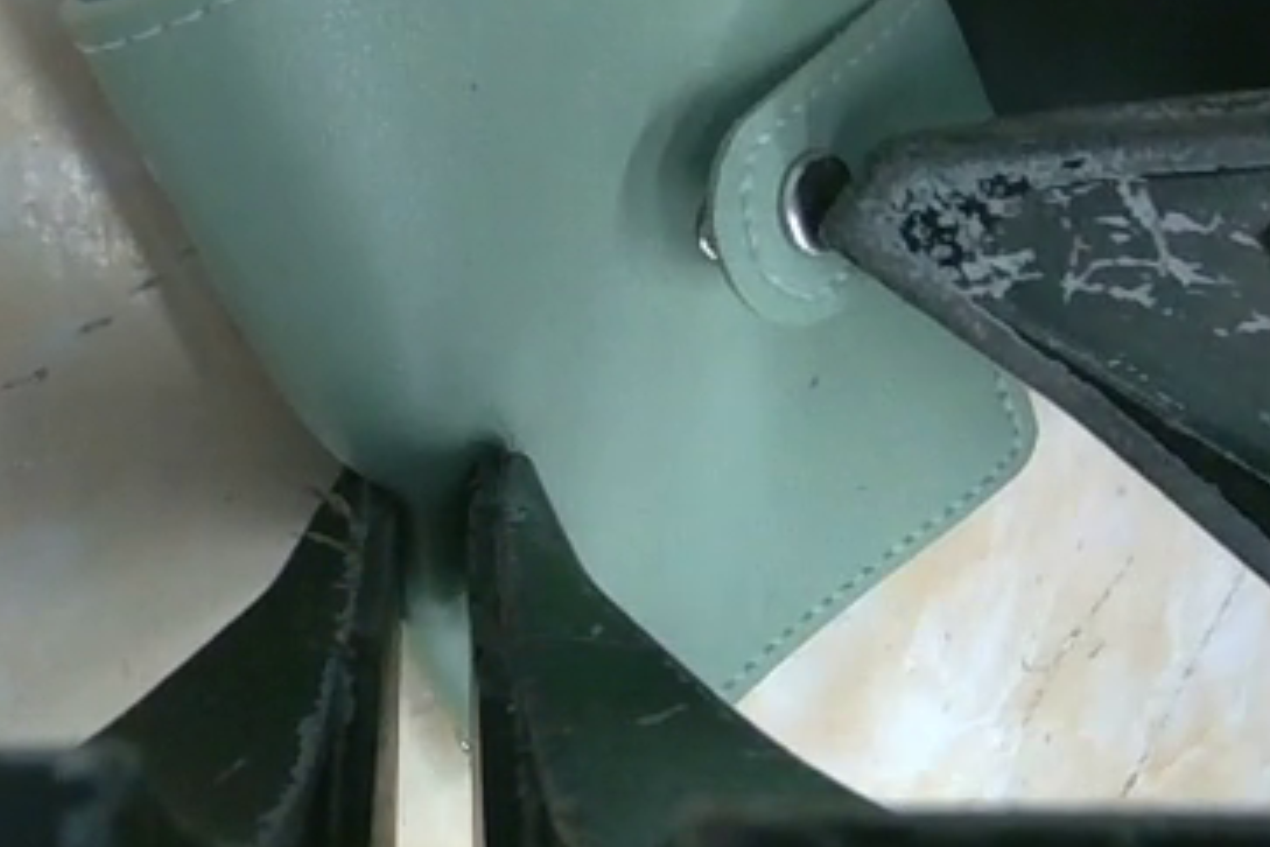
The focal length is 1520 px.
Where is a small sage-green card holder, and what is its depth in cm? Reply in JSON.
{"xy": [484, 57], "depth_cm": 12.5}
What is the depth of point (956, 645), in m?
0.218
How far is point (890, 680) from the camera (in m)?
0.211
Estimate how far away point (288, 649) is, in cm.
9.4
